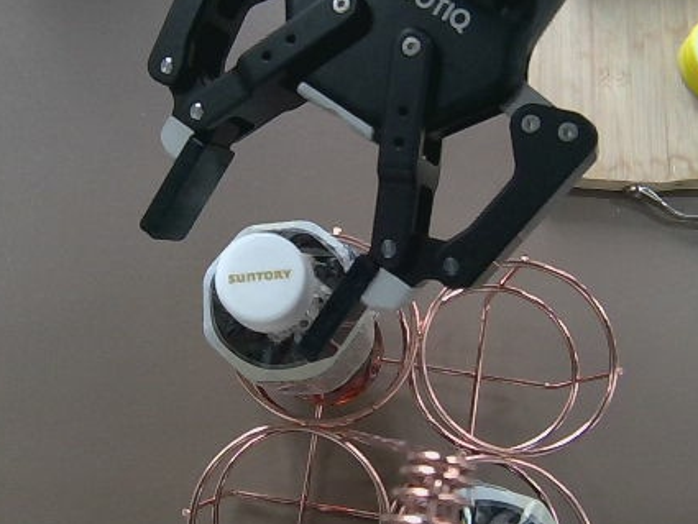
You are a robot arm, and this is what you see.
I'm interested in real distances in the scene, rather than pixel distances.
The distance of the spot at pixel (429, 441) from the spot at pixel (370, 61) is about 293 millimeters.
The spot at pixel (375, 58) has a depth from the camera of 206 millimeters.
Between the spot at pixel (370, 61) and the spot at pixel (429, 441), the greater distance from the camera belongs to the spot at pixel (429, 441).
